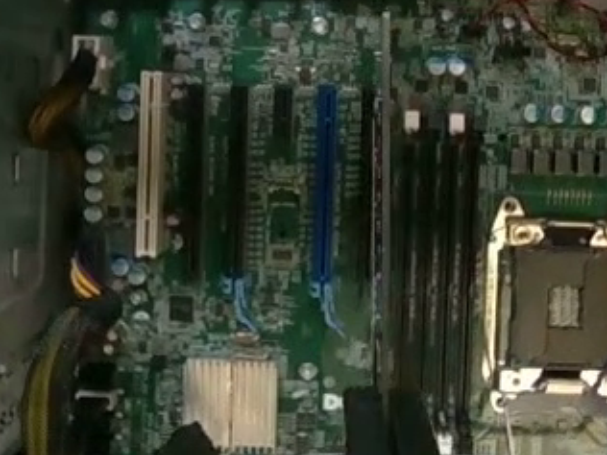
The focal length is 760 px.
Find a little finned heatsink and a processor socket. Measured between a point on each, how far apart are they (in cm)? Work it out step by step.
Little finned heatsink: at (231, 398), depth ≈ 35.6 cm
Processor socket: at (559, 300), depth ≈ 36.1 cm
Offset across the image ≈ 16.3 cm
Depth offset = 36.1 − 35.6 = 0.5 cm
Total distance = √(offset across the image² + depth offset²) = √(16.3² + 0.5²) = 16.3 cm
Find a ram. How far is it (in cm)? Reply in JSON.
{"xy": [381, 214], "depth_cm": 35.5}
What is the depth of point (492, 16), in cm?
36.0
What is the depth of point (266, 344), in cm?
36.3
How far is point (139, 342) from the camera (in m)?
0.36
